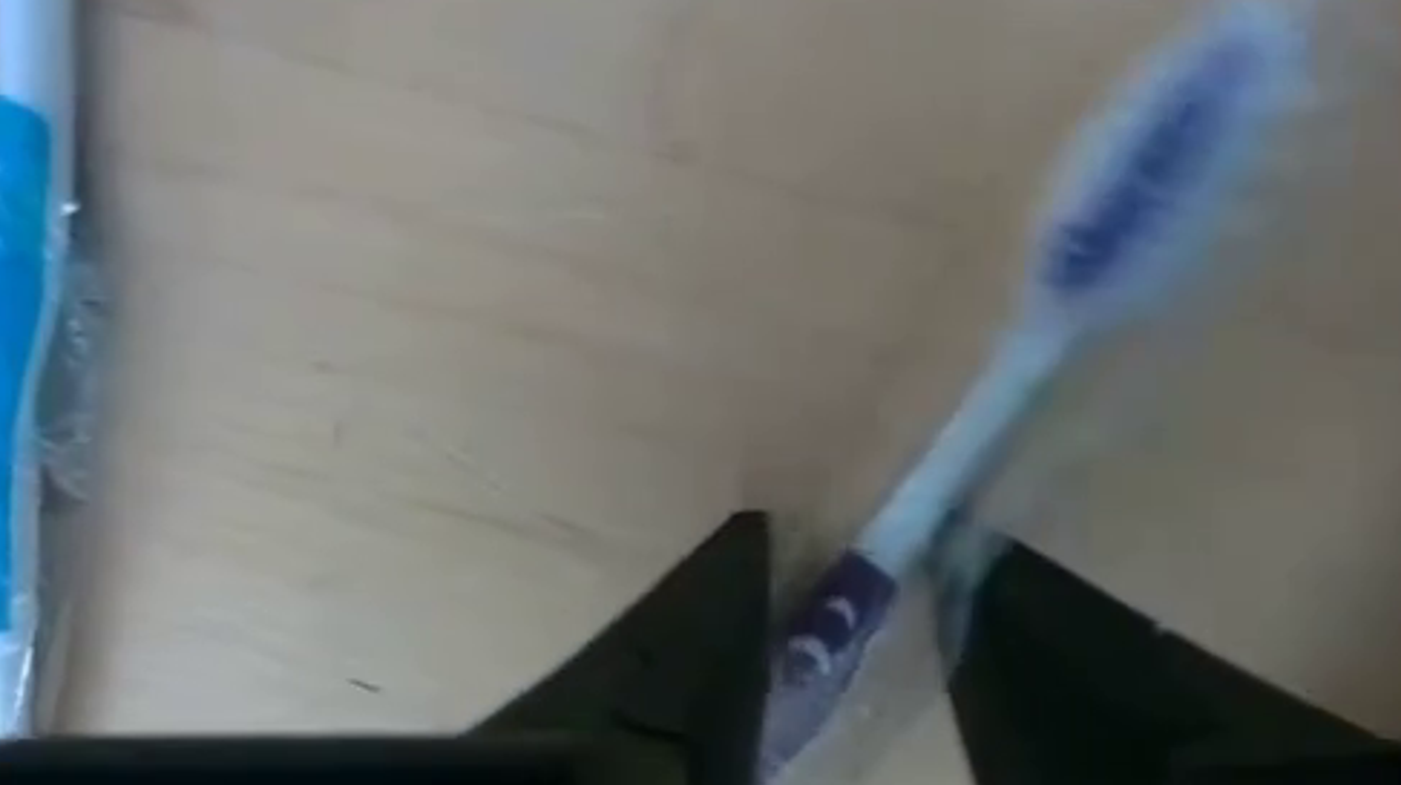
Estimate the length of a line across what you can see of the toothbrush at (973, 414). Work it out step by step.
Actual size ≈ 7.3 cm
Endpoints: (768, 694), (1275, 3)
Apparent size = sqrt((1275 - 768)^2 + (694 - 3)^2) = 857 px
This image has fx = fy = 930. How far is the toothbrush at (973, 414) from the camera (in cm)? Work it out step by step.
Distance from the camera = focal length * actual size / apparent size = 930 * 7.3 / 857 = 7.9 cm
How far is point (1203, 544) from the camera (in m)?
0.085
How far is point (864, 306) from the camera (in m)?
0.076
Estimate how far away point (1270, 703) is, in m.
0.062
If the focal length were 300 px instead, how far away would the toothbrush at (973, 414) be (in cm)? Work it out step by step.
Distance from the camera = focal length * actual size / apparent size = 300 * 7.3 / 857 = 2.6 cm
